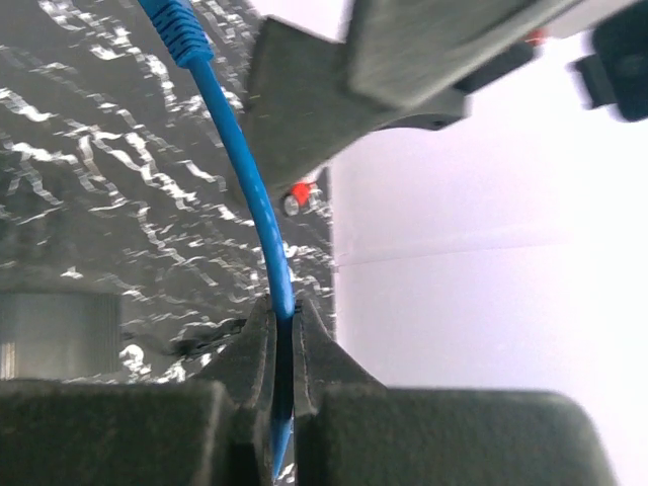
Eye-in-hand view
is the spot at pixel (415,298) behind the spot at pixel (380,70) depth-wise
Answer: yep
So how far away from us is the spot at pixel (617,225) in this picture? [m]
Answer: 0.720m
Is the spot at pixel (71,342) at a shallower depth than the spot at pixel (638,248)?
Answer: yep
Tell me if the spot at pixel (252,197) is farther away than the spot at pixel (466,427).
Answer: yep
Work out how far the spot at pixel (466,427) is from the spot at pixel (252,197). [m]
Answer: 0.097m
